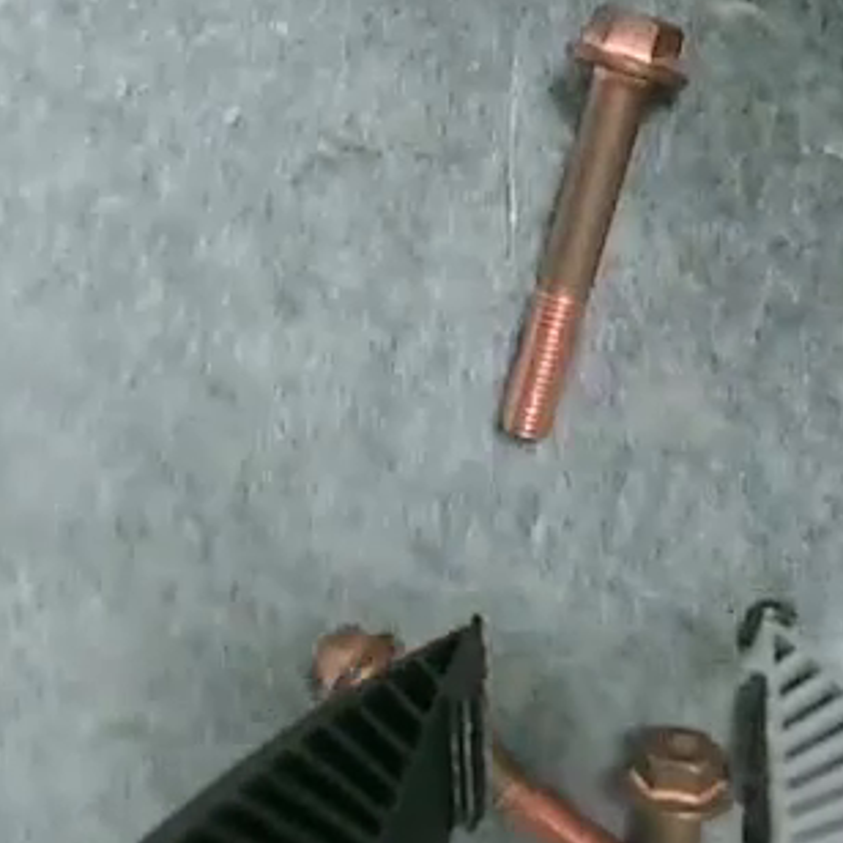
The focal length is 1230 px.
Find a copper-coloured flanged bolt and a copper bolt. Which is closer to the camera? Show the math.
Copper-coloured flanged bolt: pixel (630, 50), depth ≈ 19.6 cm
Copper bolt: pixel (351, 652), depth ≈ 23.9 cm
Depths: 19.6 < 23.9
Closer to the camera: copper-coloured flanged bolt
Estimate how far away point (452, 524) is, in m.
0.239
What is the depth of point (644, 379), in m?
0.217
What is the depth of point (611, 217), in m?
0.213
